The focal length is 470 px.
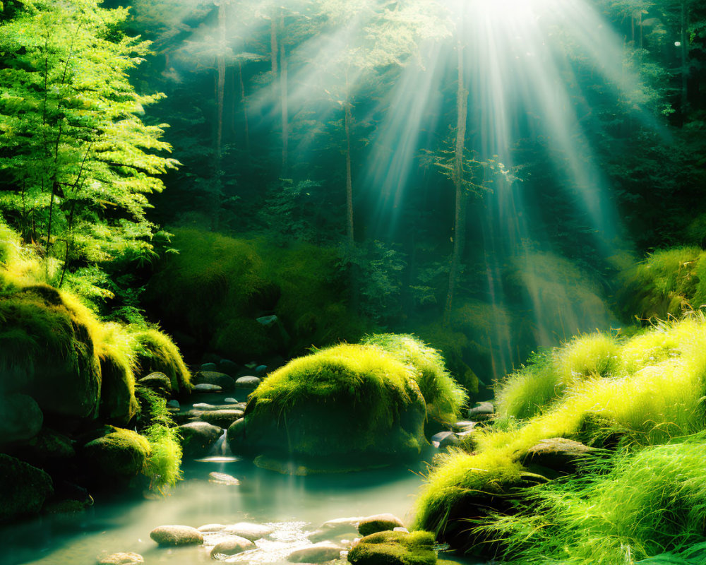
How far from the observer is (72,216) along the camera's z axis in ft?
22.9

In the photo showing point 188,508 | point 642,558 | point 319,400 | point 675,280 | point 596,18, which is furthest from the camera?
point 596,18

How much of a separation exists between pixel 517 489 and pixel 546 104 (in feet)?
52.8

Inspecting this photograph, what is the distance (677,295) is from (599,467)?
6.17m

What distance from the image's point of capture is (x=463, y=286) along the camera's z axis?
14.5 m

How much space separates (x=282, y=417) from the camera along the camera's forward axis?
642 cm

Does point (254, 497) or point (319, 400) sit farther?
point (319, 400)

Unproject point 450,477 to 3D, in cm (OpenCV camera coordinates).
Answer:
(80, 159, 387)

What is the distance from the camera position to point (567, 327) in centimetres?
1295

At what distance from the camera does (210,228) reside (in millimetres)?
16234

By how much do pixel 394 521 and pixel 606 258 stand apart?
42.2 feet

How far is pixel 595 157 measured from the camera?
1558 cm

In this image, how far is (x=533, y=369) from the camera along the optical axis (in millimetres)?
6973

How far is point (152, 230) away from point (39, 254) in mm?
9064

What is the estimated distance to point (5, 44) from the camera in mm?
6438

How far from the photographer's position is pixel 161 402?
673 centimetres

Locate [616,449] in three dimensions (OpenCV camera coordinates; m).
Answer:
(2.10, 1.33, 3.77)

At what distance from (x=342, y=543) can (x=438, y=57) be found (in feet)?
51.5

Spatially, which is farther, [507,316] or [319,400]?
[507,316]

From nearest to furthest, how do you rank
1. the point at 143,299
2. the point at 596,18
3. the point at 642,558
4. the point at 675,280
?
the point at 642,558 < the point at 675,280 < the point at 143,299 < the point at 596,18

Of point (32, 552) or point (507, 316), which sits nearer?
point (32, 552)

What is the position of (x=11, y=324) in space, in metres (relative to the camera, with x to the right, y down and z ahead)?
(-3.24, 0.40, 4.50)

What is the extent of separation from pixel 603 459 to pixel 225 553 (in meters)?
3.09
